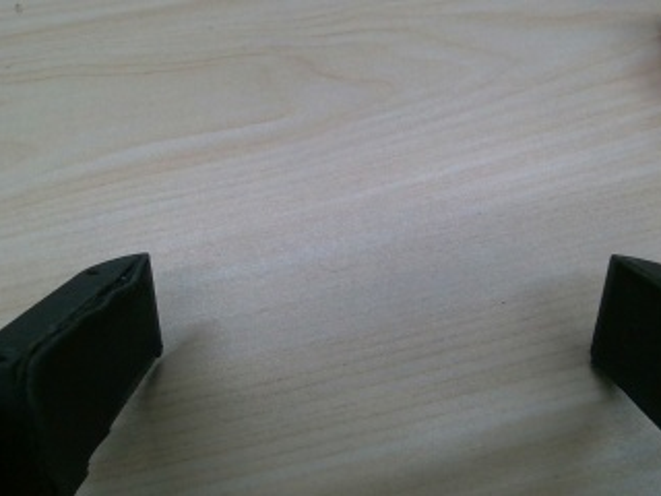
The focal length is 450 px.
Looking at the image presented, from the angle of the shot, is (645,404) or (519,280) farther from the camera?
(519,280)

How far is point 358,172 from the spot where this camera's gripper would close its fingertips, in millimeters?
29

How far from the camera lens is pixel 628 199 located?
11.3 centimetres

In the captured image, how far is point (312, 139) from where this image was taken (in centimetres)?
12.6

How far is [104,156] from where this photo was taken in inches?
4.98

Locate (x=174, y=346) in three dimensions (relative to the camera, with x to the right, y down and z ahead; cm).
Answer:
(-3.5, 2.2, 10.2)

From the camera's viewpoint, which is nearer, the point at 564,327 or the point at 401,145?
the point at 564,327

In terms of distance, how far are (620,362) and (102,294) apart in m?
0.089

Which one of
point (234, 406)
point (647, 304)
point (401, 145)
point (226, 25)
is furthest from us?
point (226, 25)

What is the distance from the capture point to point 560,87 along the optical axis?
0.426 feet

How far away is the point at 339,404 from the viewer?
9.5 centimetres

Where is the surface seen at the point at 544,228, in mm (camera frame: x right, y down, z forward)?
(53, -5, 110)

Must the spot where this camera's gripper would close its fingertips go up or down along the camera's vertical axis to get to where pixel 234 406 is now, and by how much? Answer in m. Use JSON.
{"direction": "down", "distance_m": 0.026}

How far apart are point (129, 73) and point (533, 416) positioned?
146mm

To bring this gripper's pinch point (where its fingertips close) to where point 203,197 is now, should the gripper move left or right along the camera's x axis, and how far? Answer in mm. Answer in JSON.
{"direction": "left", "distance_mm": 44}

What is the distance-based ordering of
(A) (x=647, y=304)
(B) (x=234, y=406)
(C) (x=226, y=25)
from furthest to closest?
(C) (x=226, y=25) → (B) (x=234, y=406) → (A) (x=647, y=304)

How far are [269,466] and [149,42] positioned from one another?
133 mm

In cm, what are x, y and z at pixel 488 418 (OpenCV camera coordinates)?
(3.3, 3.5, 9.2)

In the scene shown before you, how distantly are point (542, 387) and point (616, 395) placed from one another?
1.5 cm

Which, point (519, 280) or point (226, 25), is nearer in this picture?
point (519, 280)

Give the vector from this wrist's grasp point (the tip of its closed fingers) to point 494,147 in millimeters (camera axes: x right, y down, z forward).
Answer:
(34, -35, 8)

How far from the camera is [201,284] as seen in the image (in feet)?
0.355

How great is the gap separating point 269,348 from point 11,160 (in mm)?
95

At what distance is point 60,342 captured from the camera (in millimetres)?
61

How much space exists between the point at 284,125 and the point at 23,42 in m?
0.098

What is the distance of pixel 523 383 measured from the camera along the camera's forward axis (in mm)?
95

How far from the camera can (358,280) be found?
0.350ft
